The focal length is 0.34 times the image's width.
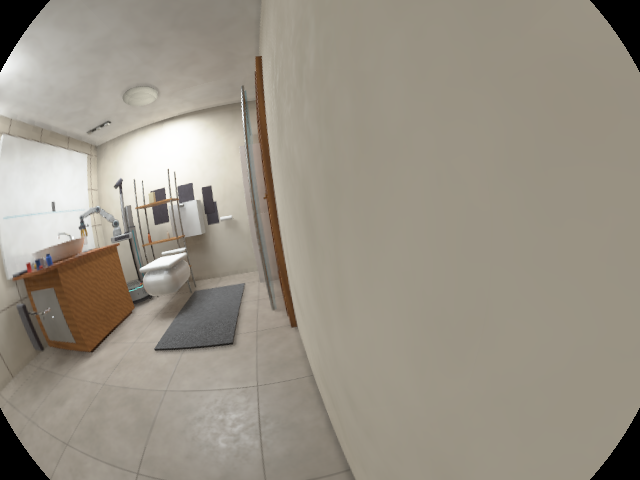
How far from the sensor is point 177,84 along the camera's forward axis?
171.1cm

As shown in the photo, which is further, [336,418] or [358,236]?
[336,418]

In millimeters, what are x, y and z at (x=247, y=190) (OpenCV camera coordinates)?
(-853, -582, 2423)

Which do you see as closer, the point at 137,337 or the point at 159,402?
the point at 159,402

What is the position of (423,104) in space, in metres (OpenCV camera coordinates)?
(0.047, -0.061, 0.078)

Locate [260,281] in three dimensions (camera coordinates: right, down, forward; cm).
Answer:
(-74.5, 51.9, 262.4)

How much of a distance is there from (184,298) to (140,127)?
2782 mm

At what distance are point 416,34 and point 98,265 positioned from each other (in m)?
2.665

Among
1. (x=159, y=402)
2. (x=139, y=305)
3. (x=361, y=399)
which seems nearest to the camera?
(x=361, y=399)

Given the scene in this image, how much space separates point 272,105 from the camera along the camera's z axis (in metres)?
0.755

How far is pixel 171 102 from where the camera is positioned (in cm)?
204.0

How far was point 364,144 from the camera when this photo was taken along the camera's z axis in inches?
5.56

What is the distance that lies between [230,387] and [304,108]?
1.311m

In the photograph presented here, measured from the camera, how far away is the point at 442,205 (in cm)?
8.4

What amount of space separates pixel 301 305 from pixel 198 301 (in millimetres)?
1844

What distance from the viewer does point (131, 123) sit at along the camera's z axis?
6.751 ft

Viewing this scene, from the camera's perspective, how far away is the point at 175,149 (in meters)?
2.553

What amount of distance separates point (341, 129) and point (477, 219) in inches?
5.70

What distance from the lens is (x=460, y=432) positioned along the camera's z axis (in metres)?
0.069

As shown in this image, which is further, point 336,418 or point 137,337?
point 137,337

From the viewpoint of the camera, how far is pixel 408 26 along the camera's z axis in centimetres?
6.3

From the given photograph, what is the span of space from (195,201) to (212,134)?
103.5 cm

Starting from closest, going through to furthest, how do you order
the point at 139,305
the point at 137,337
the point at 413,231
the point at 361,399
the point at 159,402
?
the point at 413,231 → the point at 361,399 → the point at 159,402 → the point at 137,337 → the point at 139,305
